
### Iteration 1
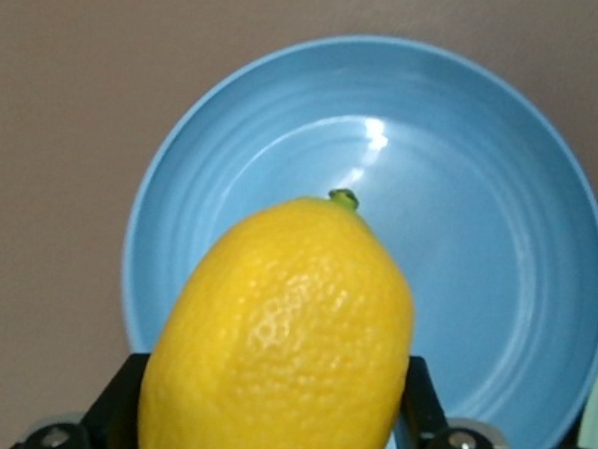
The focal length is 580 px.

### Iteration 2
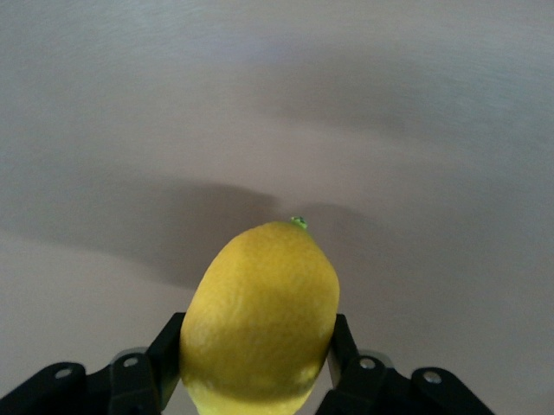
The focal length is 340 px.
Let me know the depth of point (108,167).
Its depth is about 17.8cm.
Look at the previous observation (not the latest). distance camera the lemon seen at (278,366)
That's 11.7cm.
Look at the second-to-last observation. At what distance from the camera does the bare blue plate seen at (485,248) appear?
Its depth is about 25.5cm.
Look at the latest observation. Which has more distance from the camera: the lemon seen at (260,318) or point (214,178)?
That would be point (214,178).
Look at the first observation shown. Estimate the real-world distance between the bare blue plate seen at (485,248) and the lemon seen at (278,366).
It comes to 16.4cm.
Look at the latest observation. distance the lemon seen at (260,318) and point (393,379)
Looks like 4.8cm.
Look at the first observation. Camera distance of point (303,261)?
That's 12.7cm.
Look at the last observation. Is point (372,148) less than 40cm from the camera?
Yes.
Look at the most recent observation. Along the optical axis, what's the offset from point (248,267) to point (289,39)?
My estimate is 2.7cm.
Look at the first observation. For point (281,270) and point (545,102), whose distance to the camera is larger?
The farther one is point (545,102).
